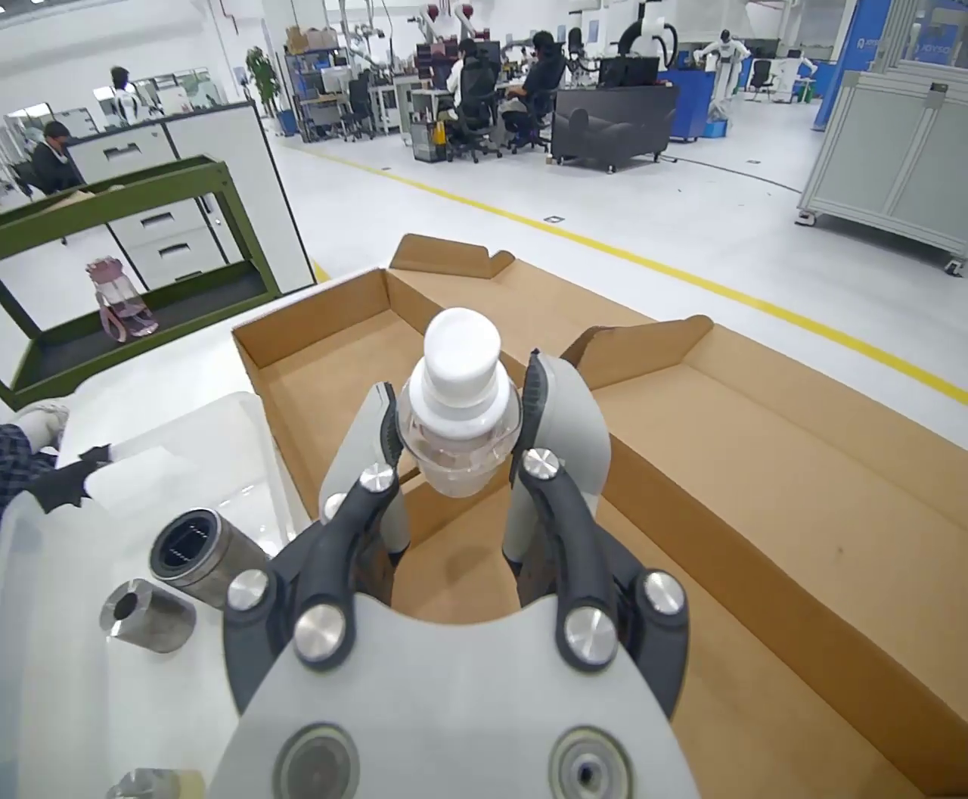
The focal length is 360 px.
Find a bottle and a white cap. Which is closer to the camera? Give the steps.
Bottle: at (125, 315), depth ≈ 95.9 cm
White cap: at (458, 390), depth ≈ 8.4 cm
Depths: 8.4 < 95.9
Closer to the camera: white cap
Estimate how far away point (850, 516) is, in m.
0.232
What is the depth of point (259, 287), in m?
1.074
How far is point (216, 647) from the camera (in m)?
0.255
